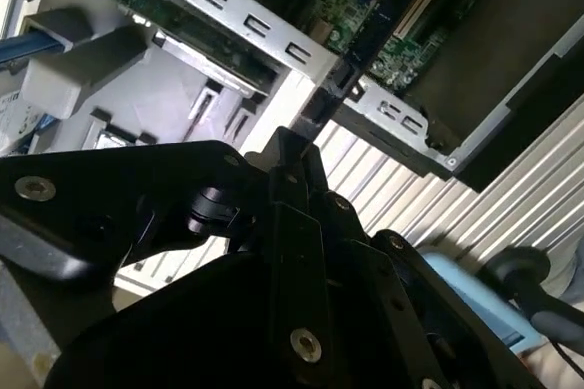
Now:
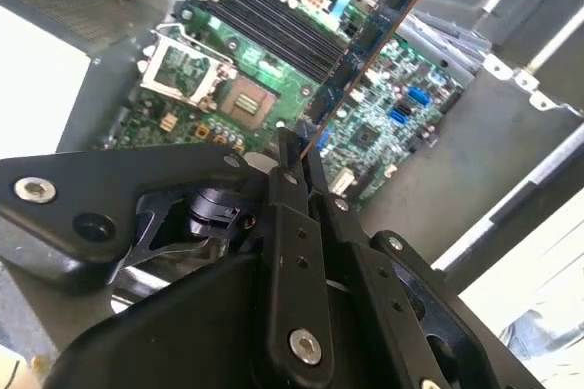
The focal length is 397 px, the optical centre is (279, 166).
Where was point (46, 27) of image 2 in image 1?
out of view
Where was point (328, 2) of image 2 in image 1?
out of view
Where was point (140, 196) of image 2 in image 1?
on the gripper
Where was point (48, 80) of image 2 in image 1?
out of view
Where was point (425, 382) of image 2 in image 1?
on the gripper
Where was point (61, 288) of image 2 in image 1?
on the gripper
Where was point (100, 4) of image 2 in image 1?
out of view
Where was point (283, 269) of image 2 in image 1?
on the gripper
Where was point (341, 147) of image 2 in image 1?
out of view
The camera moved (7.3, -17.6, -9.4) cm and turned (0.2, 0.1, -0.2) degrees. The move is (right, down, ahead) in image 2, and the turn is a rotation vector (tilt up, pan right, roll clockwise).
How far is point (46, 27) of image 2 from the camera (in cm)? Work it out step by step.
Match in image 1: out of view, so can't triangulate
Depth by eye ≈ 19.7 cm
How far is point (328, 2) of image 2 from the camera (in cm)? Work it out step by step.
Match in image 1: out of view, so can't triangulate
Depth by eye ≈ 31.1 cm
